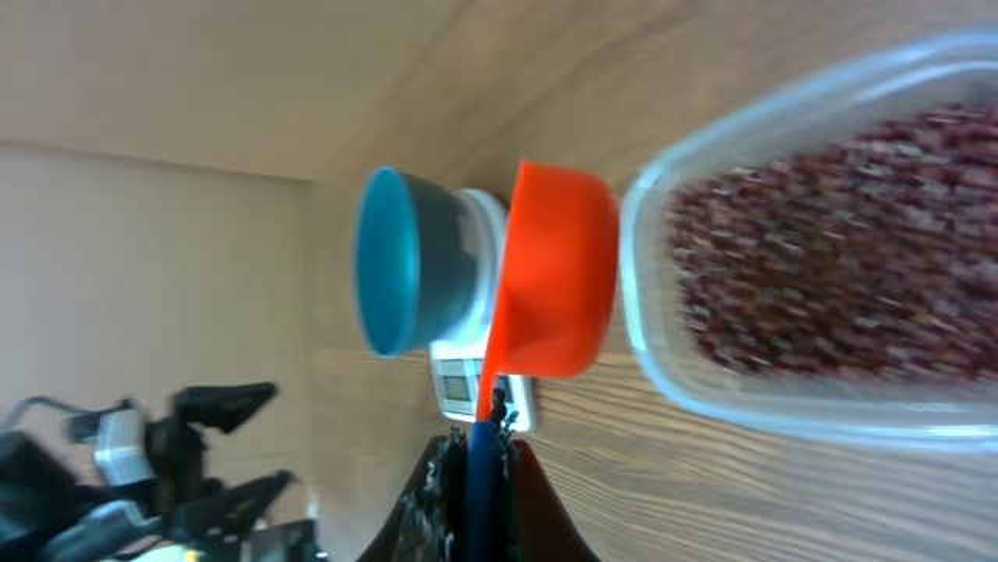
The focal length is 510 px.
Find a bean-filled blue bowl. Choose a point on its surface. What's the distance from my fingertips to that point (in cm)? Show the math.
Where the fingertips would meet: at (493, 465), depth ≈ 9.5 cm
Bean-filled blue bowl: at (390, 278), depth ≈ 52.6 cm
Ahead = object depth - fingertip depth = 52.6 - 9.5 = 43.1 cm
Right of the fingertips ≈ -10.8 cm
Down from the fingertips ≈ -3.5 cm
Distance = sqrt(ahead^2 + right^2 + down^2) = sqrt(43.1^2 + (-10.8)^2 + (-3.5)^2) = 44.6 cm
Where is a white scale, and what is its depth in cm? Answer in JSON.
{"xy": [459, 348], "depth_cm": 49.2}
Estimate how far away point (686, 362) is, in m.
0.231
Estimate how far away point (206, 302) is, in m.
1.054
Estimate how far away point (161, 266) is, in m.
1.006
